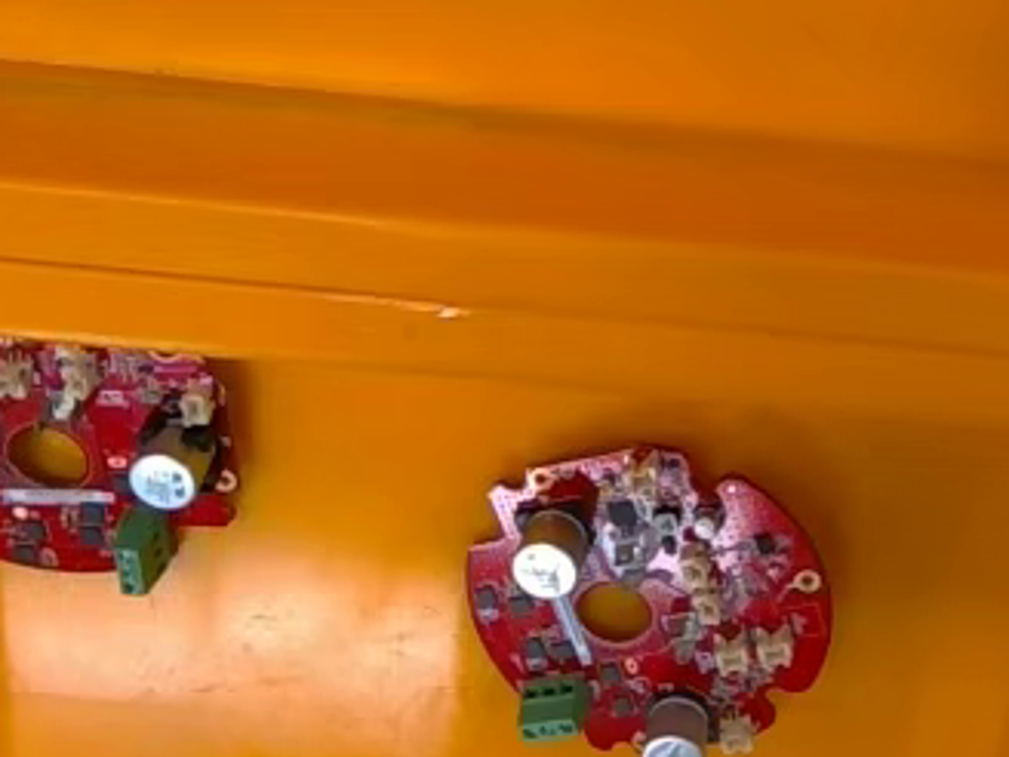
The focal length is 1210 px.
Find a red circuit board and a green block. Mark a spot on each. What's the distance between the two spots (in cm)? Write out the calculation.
Red circuit board: pixel (730, 595), depth: about 29.6 cm
Green block: pixel (558, 706), depth: about 30.8 cm
Offset in the image plane: about 5.3 cm
Depth offset = 30.8 - 29.6 = 1.2 cm
Distance = sqrt(offset in the image plane^2 + depth offset^2) = sqrt(5.3^2 + 1.2^2) = 5.4 cm
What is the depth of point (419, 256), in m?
0.21
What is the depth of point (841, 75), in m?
0.27
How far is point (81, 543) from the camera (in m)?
0.30
